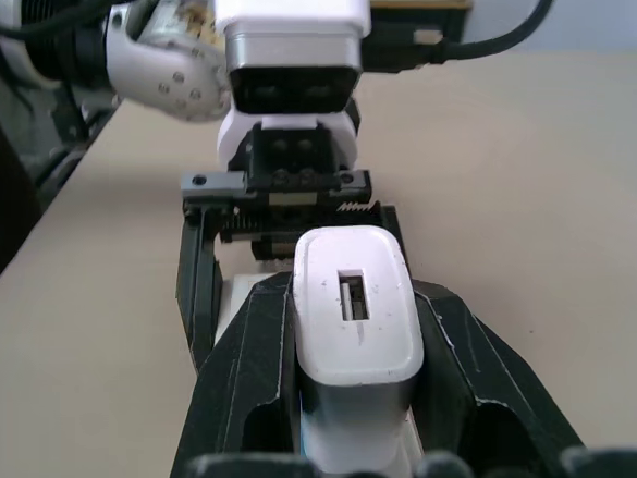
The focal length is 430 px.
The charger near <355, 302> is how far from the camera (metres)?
~0.084 m
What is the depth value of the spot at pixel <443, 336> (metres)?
~0.070 m
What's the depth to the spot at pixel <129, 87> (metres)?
~0.229 m
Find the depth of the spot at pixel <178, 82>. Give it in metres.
~0.220 m
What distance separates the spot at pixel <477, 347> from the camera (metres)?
~0.068 m
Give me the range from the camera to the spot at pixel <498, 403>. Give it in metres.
~0.060 m
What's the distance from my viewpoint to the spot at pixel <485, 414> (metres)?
~0.060 m
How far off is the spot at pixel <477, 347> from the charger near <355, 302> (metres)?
~0.024 m
